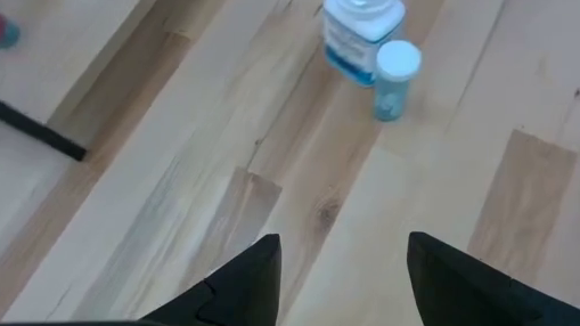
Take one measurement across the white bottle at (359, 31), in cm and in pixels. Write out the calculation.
Physical size ≈ 5.3 cm
Endpoints: (324, 31), (398, 31)
Size in the image = 398 − 324 = 74 px
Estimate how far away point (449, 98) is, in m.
0.282
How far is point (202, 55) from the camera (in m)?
0.310
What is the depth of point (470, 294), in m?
0.071
